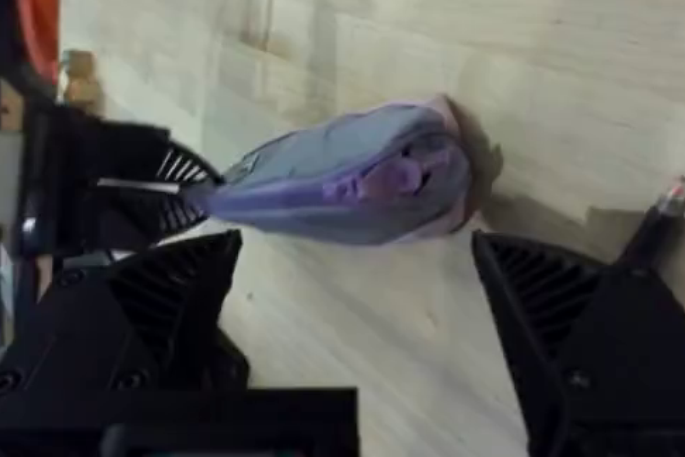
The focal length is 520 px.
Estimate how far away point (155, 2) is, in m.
0.587
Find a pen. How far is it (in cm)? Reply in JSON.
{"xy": [664, 210], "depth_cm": 22.5}
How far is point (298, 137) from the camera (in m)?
0.328
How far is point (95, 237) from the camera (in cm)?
34.0
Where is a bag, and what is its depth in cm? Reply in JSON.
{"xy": [346, 181], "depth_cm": 24.9}
